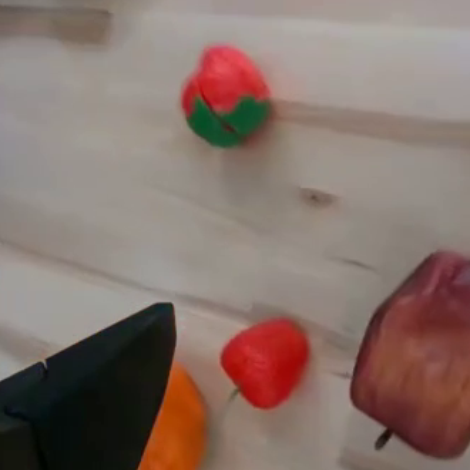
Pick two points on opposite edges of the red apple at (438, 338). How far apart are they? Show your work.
True size ≈ 7.1 cm
Endpoints: (407, 441), (464, 256)
Size in the image = √((464 - 407)² + (441 - 256)²) = 194 px
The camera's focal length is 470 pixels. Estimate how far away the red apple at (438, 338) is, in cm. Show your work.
Distance = focal length · true size / size in the image = 470 · 7.1 / 194 = 17.2 cm
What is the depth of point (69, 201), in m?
0.303
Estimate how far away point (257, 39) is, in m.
0.258
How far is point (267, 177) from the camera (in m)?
0.252
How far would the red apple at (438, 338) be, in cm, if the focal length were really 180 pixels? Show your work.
Distance = focal length · true size / size in the image = 180 · 7.1 / 194 = 6.6 cm
